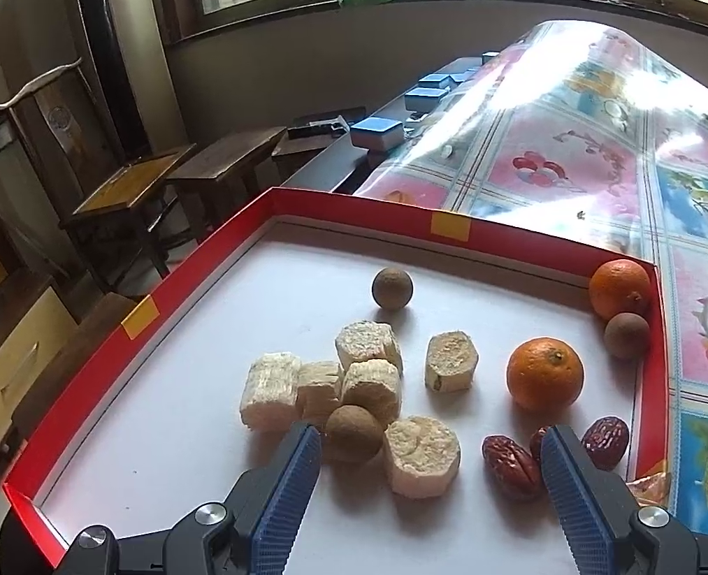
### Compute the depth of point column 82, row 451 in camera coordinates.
0.185m

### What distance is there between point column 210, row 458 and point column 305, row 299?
0.105m

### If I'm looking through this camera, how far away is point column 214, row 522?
0.073m

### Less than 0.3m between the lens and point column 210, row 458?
Yes

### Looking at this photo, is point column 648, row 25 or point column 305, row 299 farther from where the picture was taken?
Point column 648, row 25

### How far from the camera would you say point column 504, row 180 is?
0.319m

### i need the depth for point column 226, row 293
0.261m

